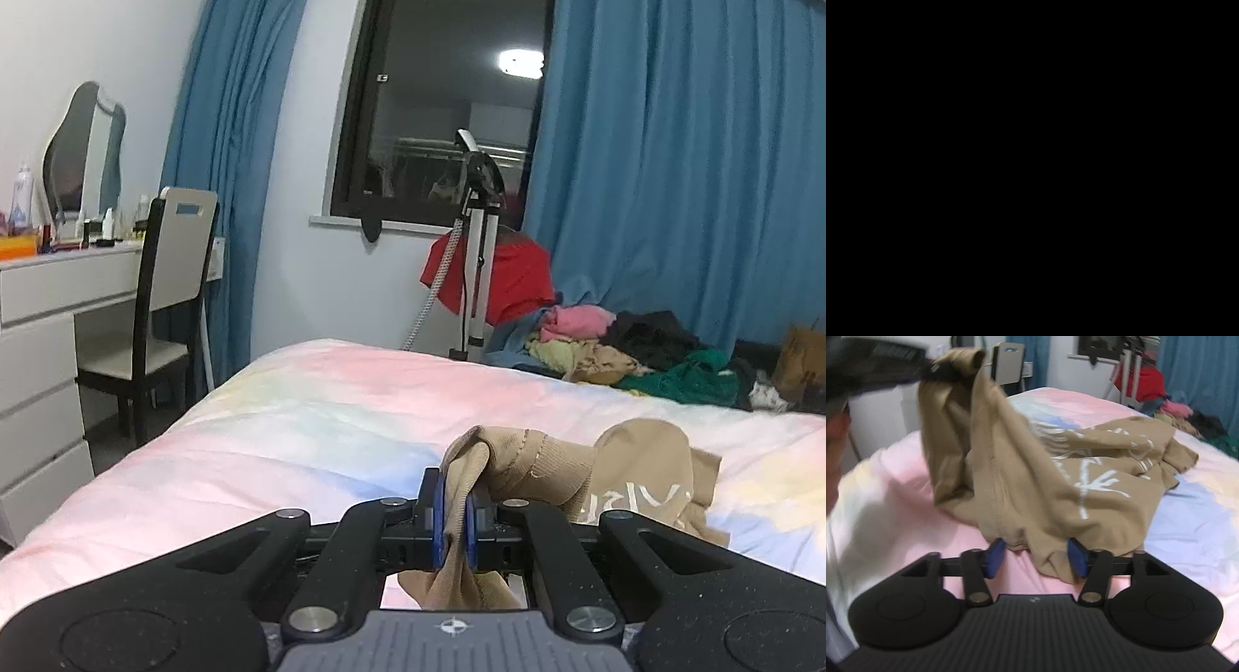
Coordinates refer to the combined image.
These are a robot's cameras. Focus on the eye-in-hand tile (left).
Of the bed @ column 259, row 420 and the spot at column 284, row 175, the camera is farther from the spot at column 284, row 175.
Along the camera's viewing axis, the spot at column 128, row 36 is 4.1 feet out.
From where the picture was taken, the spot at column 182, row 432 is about 1.6 feet away.
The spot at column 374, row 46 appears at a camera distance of 5.8 feet.
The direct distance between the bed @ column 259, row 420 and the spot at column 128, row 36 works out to 5.5 feet.
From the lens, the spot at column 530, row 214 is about 5.3 feet away.
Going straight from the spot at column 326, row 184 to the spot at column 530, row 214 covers 2.7 feet.
